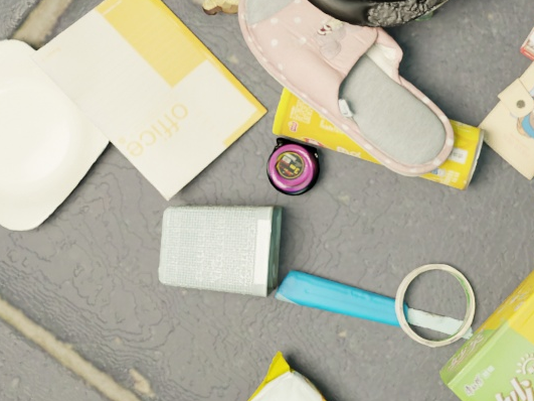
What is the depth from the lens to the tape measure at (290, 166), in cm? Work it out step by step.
Edge pixels: (289, 139), (289, 195)
Actual size parallel to the image plane ≈ 6.0 cm
Size in the image = 195 - 139 = 56 px
Focal length ≈ 920 px
Distance from the camera = focal length × actual size / size in the image = 920 × 6.0 / 56 = 98.6 cm
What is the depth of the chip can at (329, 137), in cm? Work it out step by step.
Edge pixels: (277, 106), (478, 161)
Actual size parallel to the image plane ≈ 21.9 cm
Size in the image = √((478 - 277)² + (161 - 106)²) = 208 px
Distance from the camera = focal length × actual size / size in the image = 920 × 21.9 / 208 = 96.9 cm
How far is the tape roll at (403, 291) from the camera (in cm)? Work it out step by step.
Edge pixels: (435, 263), (435, 348)
Actual size parallel to the image plane ≈ 9.0 cm
Size in the image = 348 - 263 = 85 px
Distance from the camera = focal length × actual size / size in the image = 920 × 9.0 / 85 = 97.4 cm
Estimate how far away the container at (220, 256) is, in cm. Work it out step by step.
Edge pixels: (159, 251), (279, 251)
Actual size parallel to the image plane ≈ 12.4 cm
Size in the image = 279 - 159 = 120 px
Distance from the camera = focal length × actual size / size in the image = 920 × 12.4 / 120 = 95.1 cm
